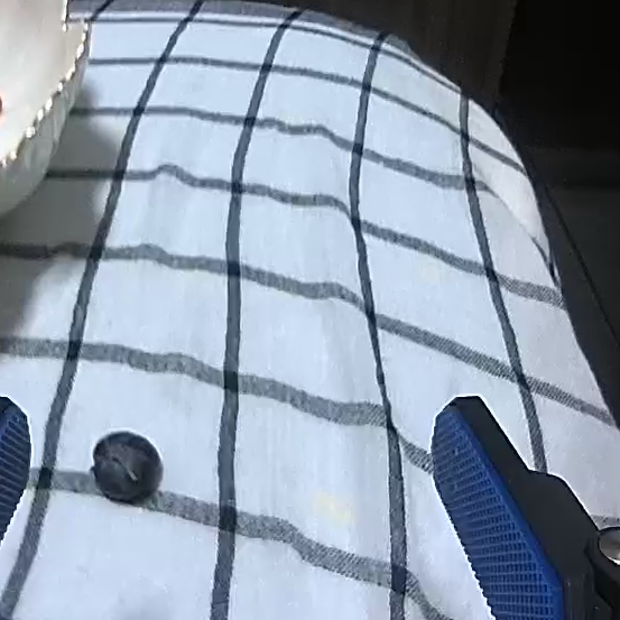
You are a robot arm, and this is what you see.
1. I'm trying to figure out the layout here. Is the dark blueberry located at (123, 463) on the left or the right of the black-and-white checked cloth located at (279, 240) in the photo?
left
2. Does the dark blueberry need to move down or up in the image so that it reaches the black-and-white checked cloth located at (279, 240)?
up
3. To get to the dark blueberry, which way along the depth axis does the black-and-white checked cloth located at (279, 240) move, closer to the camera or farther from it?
closer
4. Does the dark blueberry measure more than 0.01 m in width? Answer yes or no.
yes
